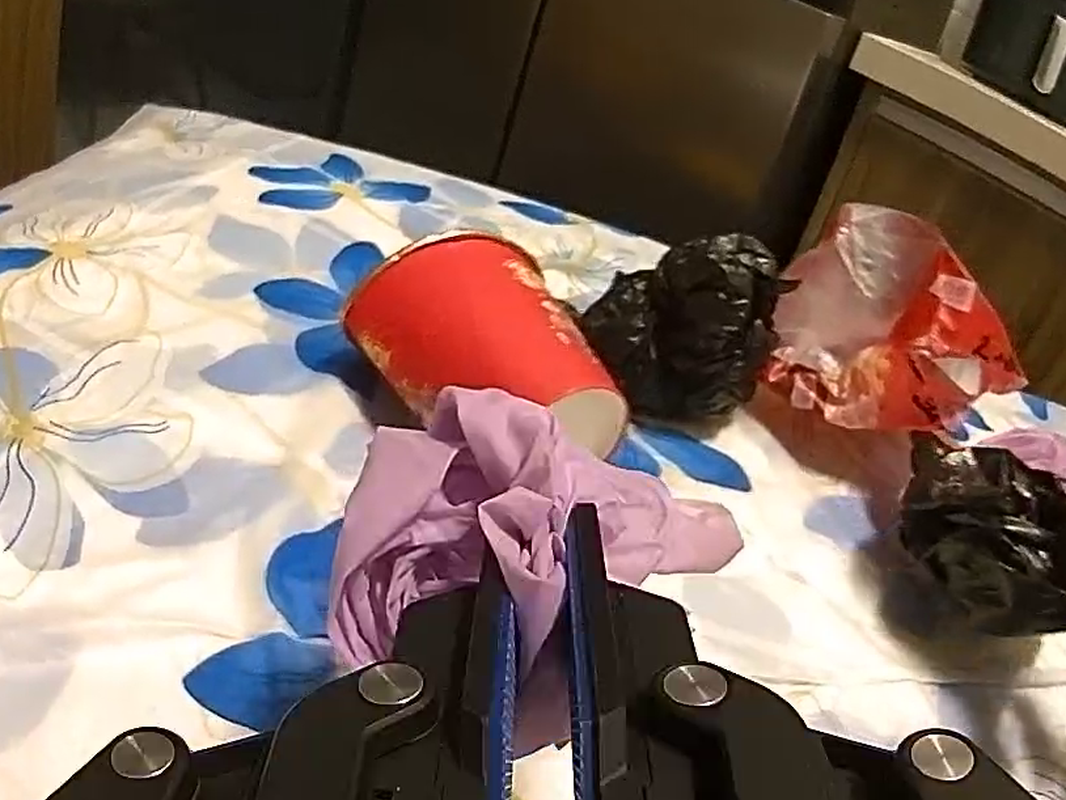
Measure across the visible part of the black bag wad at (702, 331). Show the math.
Physical size: about 6.7 cm
Opposite edges: (659, 259), (745, 403)
Size in the image = sqrt((745 - 659)^2 + (403 - 259)^2) = 168 px
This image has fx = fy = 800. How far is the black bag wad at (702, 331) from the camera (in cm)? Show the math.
Distance = focal length * physical size / size in the image = 800 * 6.7 / 168 = 31.9 cm
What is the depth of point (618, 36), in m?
0.906
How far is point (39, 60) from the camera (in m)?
0.829
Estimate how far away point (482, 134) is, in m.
1.075
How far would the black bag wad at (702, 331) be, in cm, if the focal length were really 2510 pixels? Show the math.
Distance = focal length * physical size / size in the image = 2510 * 6.7 / 168 = 100.1 cm
